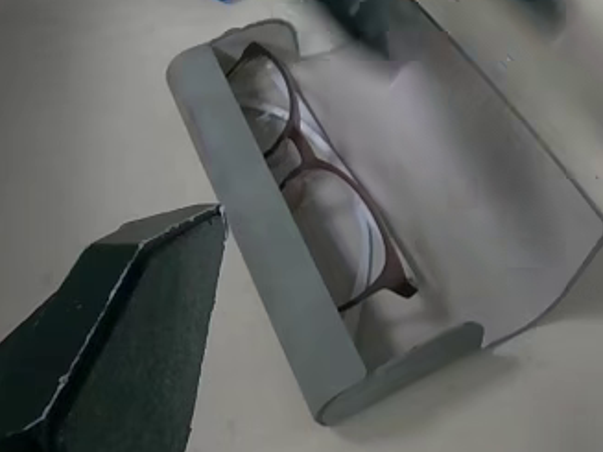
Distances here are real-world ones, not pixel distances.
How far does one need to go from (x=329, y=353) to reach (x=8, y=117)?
186 mm

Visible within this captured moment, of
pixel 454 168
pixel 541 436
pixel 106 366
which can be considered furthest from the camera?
pixel 454 168

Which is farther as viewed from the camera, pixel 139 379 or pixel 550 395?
pixel 550 395

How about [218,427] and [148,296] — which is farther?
[218,427]

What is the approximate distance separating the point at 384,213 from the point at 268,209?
0.05 metres

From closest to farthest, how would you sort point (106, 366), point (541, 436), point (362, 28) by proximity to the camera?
point (106, 366), point (362, 28), point (541, 436)

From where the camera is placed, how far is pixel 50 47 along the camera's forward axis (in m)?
0.35

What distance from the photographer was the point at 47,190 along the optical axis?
303 millimetres

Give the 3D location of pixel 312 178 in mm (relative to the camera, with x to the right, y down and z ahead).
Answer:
(5, -18, 277)

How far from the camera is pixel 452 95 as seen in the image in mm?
306

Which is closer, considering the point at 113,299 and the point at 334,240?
the point at 113,299

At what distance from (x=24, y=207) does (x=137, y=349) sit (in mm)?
243

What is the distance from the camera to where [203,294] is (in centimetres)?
10.0

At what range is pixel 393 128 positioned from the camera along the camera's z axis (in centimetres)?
30.0

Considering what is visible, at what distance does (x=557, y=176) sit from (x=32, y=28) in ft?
0.83

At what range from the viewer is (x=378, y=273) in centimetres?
25.4

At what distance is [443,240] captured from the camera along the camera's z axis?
0.27 meters

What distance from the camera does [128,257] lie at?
8.0cm

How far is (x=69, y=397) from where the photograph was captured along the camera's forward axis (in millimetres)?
65

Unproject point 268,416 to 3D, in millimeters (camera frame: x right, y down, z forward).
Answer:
(-10, 59, 239)

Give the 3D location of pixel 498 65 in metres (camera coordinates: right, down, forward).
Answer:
(0.088, -0.072, 0.314)

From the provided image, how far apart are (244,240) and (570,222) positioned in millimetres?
122

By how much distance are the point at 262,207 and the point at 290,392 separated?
0.209 feet
